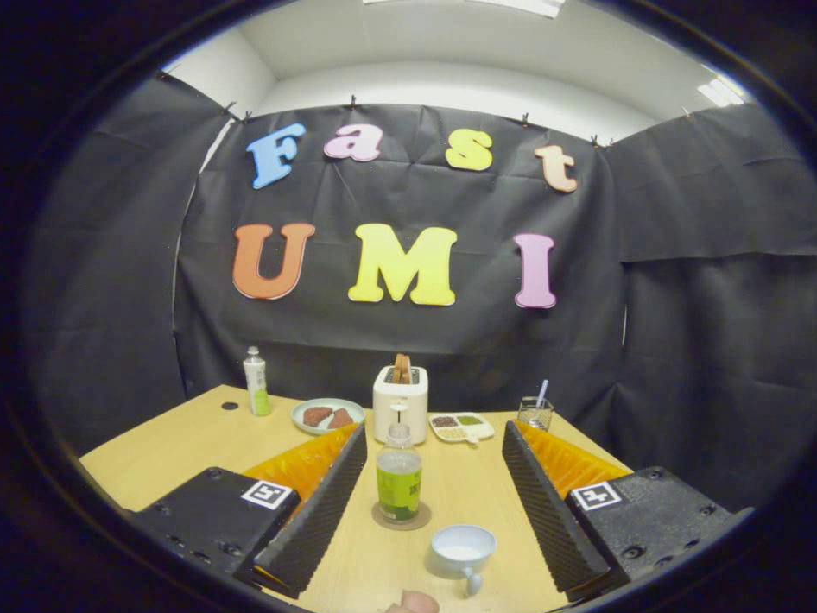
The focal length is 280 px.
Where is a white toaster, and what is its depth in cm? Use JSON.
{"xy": [399, 402], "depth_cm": 56.6}
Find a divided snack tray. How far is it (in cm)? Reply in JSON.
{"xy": [461, 426], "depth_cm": 68.1}
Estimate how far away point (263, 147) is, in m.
0.798
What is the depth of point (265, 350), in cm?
80.7
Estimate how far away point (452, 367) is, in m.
0.880
